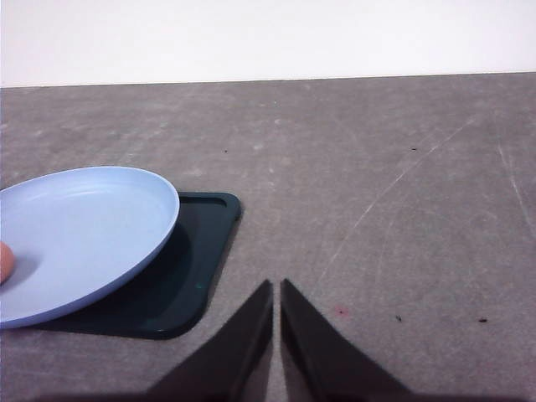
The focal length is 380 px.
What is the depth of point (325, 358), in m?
0.08
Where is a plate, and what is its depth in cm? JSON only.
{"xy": [82, 229], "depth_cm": 33.3}
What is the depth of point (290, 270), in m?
0.29
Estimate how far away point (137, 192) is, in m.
0.36
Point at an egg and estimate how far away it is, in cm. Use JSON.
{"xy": [6, 255], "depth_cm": 27.7}
